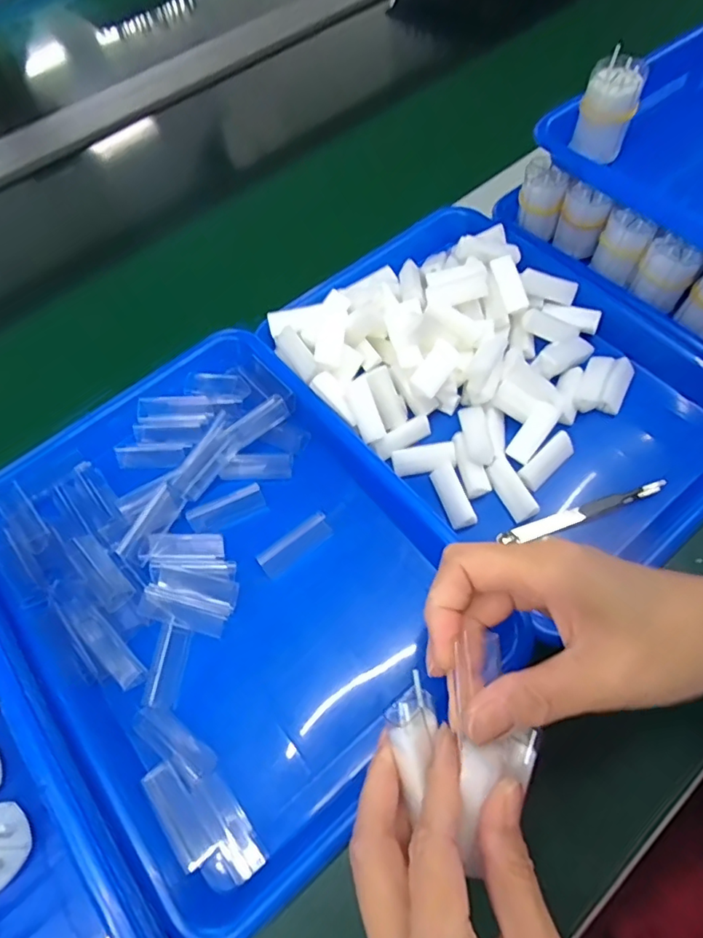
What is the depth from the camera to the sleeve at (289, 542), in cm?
37.2
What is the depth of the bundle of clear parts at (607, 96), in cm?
42.2
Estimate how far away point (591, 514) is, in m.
0.36
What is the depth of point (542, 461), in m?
0.38
